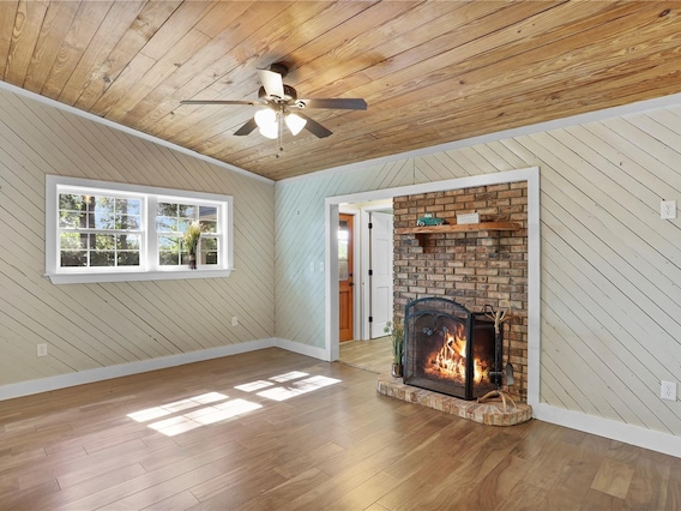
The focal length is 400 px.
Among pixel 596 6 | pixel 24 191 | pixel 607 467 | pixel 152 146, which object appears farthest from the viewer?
pixel 152 146

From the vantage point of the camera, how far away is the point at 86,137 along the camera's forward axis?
435cm

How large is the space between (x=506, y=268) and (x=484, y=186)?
785mm

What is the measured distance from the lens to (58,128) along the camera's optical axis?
4181mm

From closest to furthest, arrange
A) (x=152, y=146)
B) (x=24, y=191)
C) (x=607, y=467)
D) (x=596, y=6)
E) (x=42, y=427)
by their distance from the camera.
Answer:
(x=596, y=6) < (x=607, y=467) < (x=42, y=427) < (x=24, y=191) < (x=152, y=146)

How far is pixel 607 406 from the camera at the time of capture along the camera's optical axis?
3.05 m

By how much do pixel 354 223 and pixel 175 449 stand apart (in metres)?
4.32

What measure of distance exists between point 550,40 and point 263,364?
4.41m

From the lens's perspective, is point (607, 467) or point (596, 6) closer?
point (596, 6)

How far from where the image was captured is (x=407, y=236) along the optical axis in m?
4.45

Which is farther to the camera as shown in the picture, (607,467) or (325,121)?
(325,121)

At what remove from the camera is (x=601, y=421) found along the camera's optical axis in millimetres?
3065

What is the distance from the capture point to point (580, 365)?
3.17 m

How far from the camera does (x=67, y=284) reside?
4267 mm

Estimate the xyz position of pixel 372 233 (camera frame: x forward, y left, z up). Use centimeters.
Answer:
(662, -53, 37)

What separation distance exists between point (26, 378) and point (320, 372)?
2.97m

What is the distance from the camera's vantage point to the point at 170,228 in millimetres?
5156

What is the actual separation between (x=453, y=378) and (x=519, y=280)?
107 centimetres

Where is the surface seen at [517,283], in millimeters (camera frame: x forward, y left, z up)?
(3547, -1575, -250)

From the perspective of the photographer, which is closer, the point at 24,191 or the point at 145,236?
the point at 24,191

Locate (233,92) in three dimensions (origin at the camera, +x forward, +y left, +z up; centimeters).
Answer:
(331, 88, 134)

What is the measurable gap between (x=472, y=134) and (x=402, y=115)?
74 centimetres

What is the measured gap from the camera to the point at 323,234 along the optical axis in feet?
17.6
